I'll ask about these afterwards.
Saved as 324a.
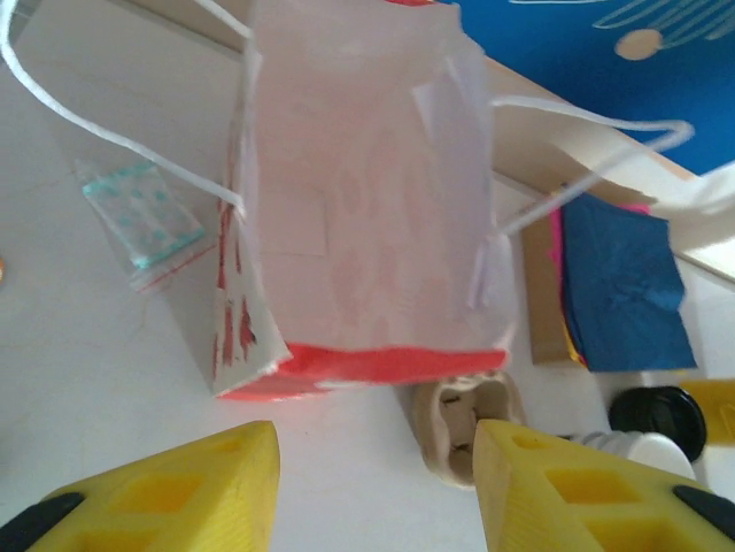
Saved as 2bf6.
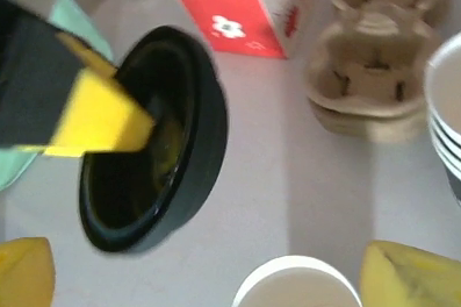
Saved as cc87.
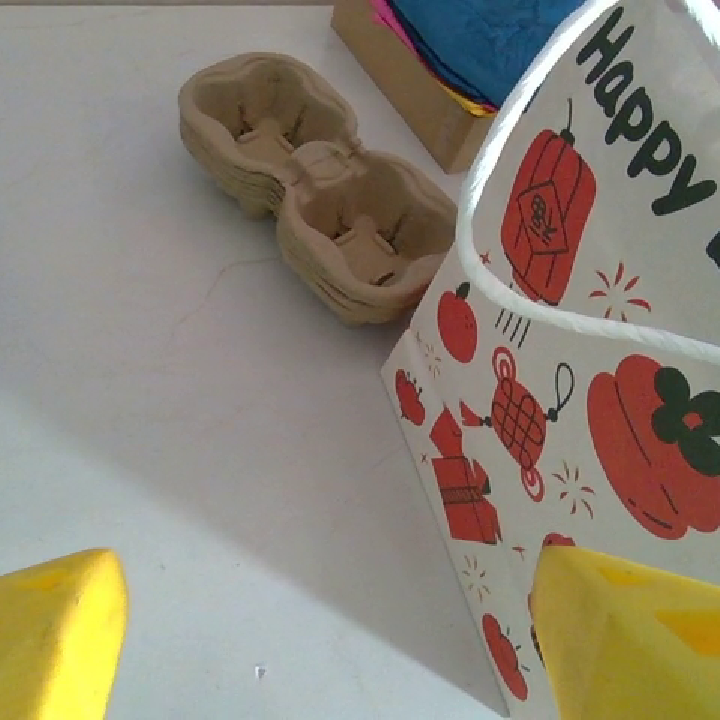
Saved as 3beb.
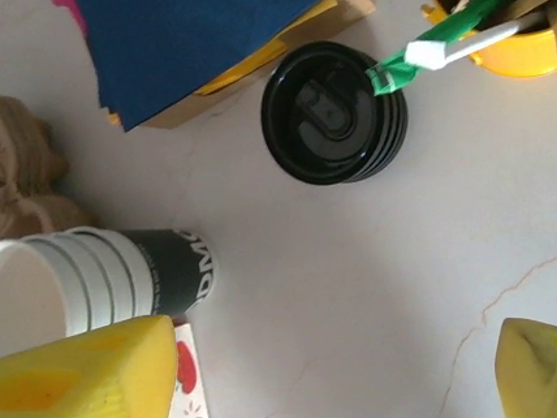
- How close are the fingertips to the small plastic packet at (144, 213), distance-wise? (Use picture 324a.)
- 38 cm
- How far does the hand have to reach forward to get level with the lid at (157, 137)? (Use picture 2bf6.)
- 10 cm
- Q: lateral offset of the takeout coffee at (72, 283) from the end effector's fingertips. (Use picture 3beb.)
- 14 cm to the left
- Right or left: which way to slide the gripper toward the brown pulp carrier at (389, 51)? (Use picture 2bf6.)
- right
